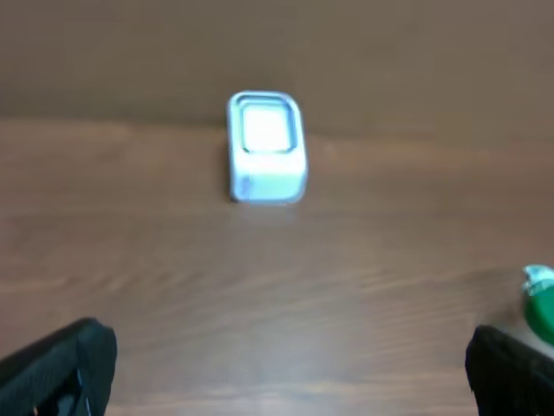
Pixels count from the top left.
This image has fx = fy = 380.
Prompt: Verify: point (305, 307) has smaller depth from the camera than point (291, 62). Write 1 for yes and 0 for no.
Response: 1

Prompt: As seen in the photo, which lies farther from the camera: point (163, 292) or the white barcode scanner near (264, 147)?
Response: the white barcode scanner near (264, 147)

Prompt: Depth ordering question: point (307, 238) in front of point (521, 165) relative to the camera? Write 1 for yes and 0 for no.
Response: 1

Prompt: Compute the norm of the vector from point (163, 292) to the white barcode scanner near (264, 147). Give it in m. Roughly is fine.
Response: 0.21 metres

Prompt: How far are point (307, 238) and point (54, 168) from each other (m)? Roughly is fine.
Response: 0.33 metres

